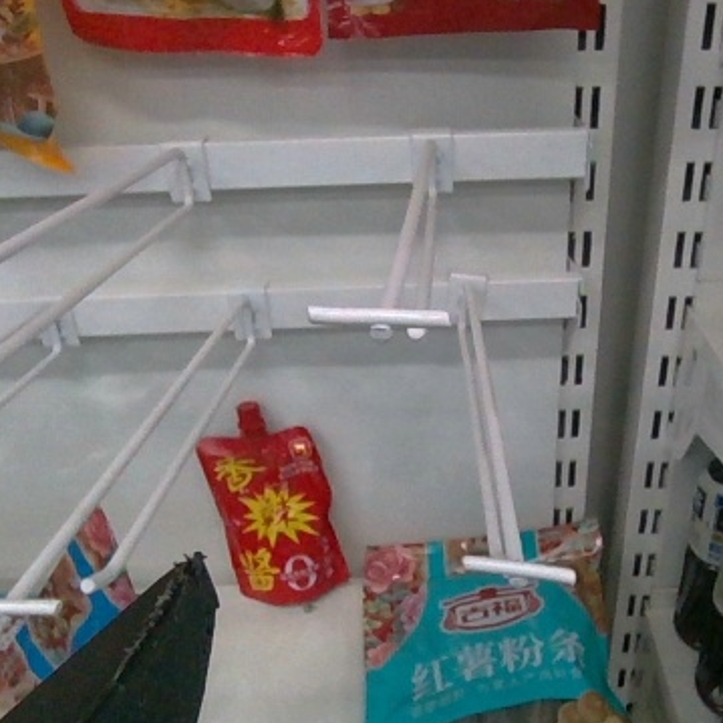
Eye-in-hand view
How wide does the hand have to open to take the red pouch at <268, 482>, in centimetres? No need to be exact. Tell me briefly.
I'd put it at 9 cm.
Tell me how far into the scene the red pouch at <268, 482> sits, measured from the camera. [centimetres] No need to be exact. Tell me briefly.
Its depth is about 64 cm.
